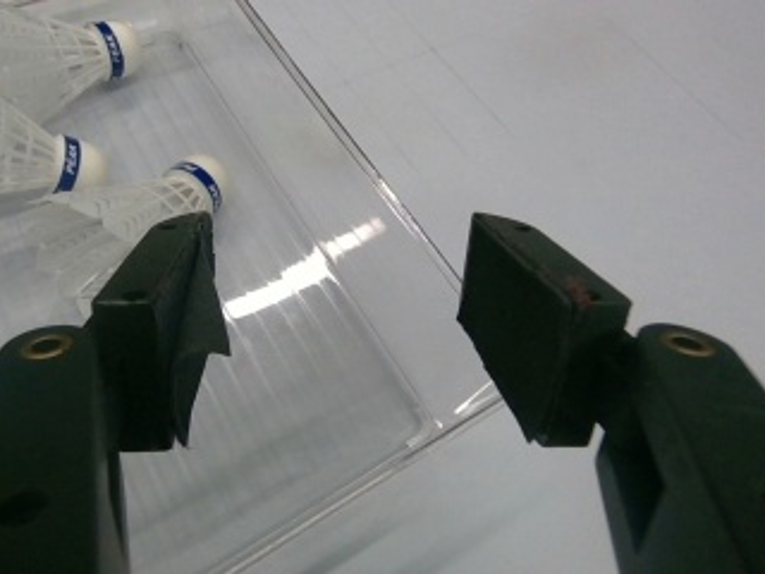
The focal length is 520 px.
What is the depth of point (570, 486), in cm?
20.1
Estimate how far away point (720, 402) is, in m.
0.06
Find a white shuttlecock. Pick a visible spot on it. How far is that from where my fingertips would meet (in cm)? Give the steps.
Where the fingertips would meet: at (336, 265), depth: about 10.8 cm
White shuttlecock: at (103, 211), depth: about 16.4 cm
Ahead = object depth - fingertip depth = 16.4 - 10.8 = 5.6 cm
Right of the fingertips: about -7.1 cm
Down from the fingertips: about -2.0 cm
Distance = sqrt(ahead^2 + right^2 + down^2) = sqrt(5.6^2 + (-7.1)^2 + (-2.0)^2) = 9.3 cm
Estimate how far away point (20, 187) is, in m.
0.20
